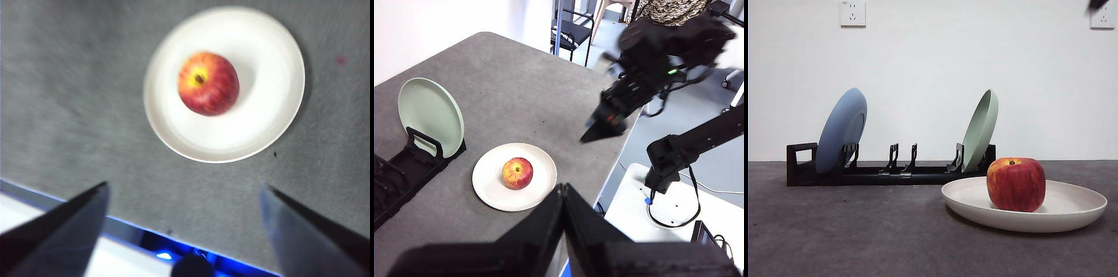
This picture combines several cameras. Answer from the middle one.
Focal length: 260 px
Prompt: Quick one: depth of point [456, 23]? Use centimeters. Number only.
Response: 101.9

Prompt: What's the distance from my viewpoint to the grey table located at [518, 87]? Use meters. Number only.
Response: 0.906

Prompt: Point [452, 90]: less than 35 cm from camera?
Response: no

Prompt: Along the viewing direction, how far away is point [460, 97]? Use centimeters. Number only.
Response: 83.8

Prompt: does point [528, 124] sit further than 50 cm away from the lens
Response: yes

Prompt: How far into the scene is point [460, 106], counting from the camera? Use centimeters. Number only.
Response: 81.3

